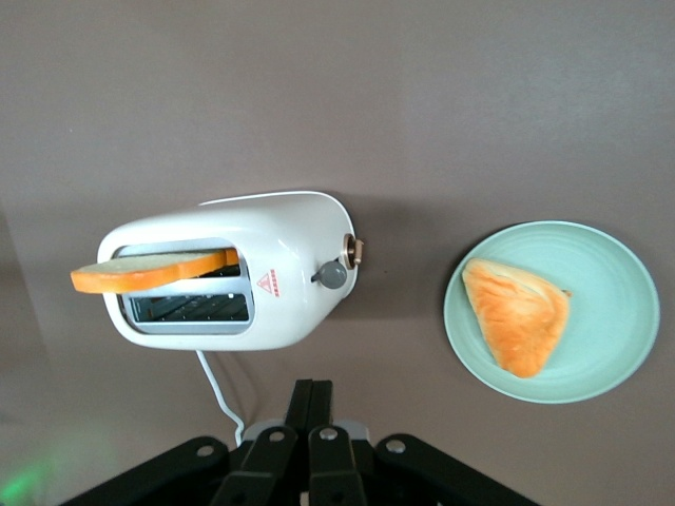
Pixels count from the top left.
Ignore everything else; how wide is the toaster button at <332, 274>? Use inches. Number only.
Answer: 0.9
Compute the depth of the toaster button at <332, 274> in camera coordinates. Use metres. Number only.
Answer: 0.342
